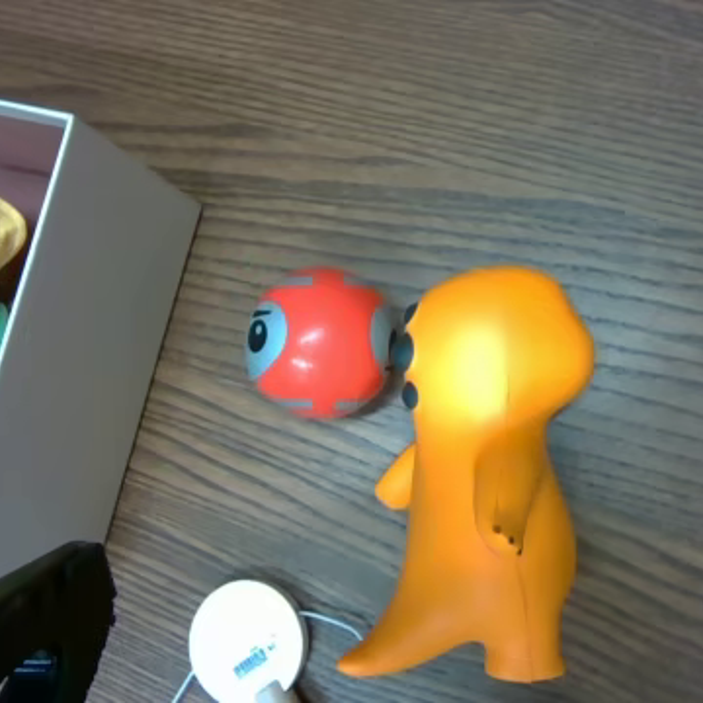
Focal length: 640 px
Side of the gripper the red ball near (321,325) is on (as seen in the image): left
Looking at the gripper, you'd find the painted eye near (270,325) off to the left in this shot.
